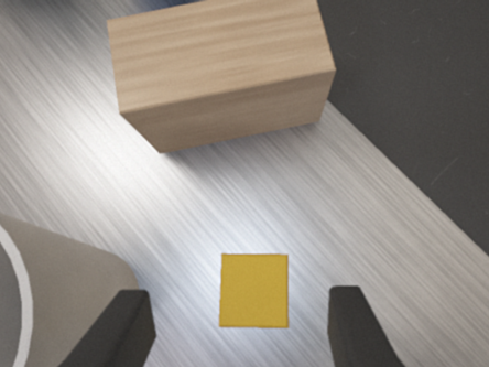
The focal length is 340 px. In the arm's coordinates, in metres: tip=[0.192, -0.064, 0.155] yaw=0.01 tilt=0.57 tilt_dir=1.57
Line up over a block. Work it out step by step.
Block: pixel (253, 291)
Where the gripper would land: (254, 293)
Offset right in the image ≈ 0.000 m
Offset up in the image ≈ 0.001 m
Image right, in the arm's axes = (cos(yaw), sin(yaw)) = (cos(0.01), sin(0.01)) = (1.000, 0.010)
Image up, in the arm's axes = (-sin(yaw), cos(yaw)) = (-0.010, 1.000)
Move = offset right * image right + offset up * image up = 0.000 * (1.000, 0.010) + 0.001 * (-0.010, 1.000) = (0.000, 0.001) m
Goal = tip + move = (0.192, -0.064) + (0.000, 0.001) = (0.192, -0.063) m
Length of the move = sqrt(0.000^2 + 0.001^2) = 0.001 m
Lined up to begin with (within 0.02 m)? 0.001 < 0.02, so yes
